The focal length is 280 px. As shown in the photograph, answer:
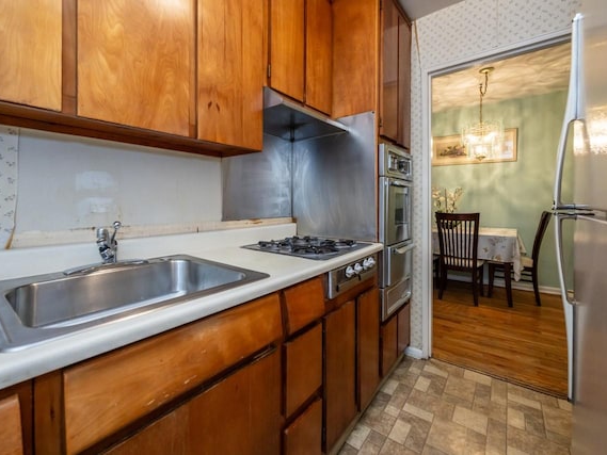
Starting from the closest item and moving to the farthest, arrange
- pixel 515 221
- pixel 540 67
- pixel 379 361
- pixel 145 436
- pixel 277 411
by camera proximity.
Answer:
pixel 145 436 < pixel 277 411 < pixel 379 361 < pixel 540 67 < pixel 515 221

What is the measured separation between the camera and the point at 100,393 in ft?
1.65

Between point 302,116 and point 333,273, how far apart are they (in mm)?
841

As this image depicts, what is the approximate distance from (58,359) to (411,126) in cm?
233

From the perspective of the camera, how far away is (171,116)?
1003 mm

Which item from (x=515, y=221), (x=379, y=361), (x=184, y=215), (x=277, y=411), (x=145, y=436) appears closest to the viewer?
(x=145, y=436)

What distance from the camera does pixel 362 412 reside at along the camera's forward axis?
150cm

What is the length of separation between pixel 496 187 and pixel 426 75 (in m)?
2.67

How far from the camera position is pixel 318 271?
1067 mm

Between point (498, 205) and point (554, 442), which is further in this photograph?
point (498, 205)

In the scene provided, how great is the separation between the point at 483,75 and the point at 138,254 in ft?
12.6

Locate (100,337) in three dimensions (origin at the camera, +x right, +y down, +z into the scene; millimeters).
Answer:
(-361, 195, 494)

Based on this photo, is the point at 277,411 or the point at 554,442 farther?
the point at 554,442

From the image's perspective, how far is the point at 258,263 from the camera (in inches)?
43.6

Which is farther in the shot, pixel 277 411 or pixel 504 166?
pixel 504 166

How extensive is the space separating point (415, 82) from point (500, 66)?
1.61m

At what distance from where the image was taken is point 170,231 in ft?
4.39

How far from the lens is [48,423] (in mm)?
448

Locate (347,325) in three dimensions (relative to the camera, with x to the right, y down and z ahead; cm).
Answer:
(20, 45, 130)

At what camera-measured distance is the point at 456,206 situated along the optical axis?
429cm

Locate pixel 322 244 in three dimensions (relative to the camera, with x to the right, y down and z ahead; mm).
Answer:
(102, 93, 1560)

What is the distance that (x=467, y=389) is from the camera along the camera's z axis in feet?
5.92

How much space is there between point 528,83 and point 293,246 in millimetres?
3803
